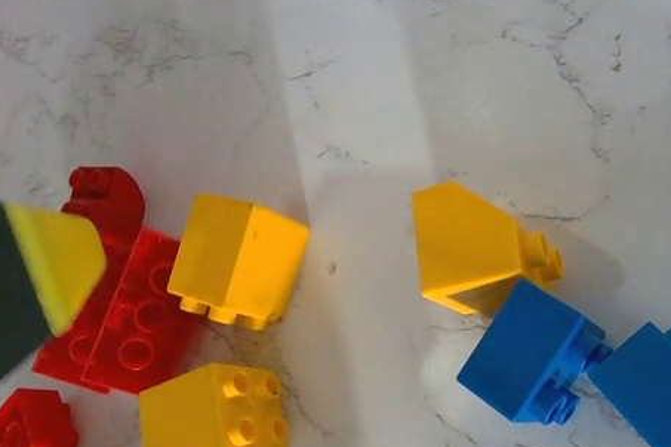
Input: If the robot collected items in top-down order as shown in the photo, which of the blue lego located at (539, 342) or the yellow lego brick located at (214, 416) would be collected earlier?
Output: the blue lego
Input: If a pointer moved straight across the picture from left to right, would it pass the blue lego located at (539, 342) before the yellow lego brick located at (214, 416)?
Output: no
